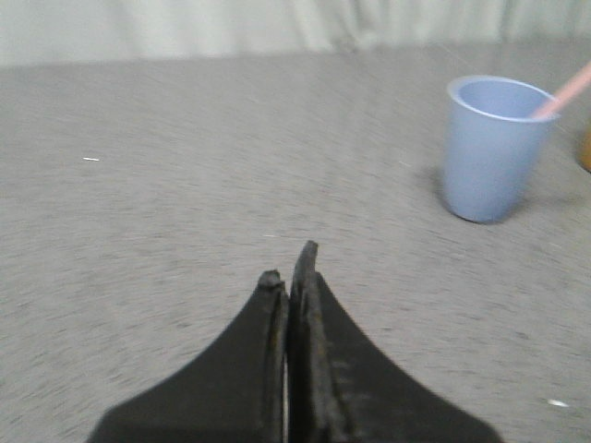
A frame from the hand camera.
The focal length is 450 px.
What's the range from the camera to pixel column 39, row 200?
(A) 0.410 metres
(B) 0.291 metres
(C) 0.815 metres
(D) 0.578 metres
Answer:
A
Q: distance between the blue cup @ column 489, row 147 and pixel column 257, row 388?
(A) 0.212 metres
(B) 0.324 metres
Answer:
B
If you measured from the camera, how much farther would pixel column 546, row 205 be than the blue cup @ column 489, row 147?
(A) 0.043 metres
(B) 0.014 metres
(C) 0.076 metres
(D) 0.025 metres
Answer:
C
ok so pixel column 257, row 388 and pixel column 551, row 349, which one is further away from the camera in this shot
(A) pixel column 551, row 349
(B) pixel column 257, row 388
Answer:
A
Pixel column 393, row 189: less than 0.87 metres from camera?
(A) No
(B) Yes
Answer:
B
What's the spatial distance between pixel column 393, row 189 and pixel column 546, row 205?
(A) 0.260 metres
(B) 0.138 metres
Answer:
B
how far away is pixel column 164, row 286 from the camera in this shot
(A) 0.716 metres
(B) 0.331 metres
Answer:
B
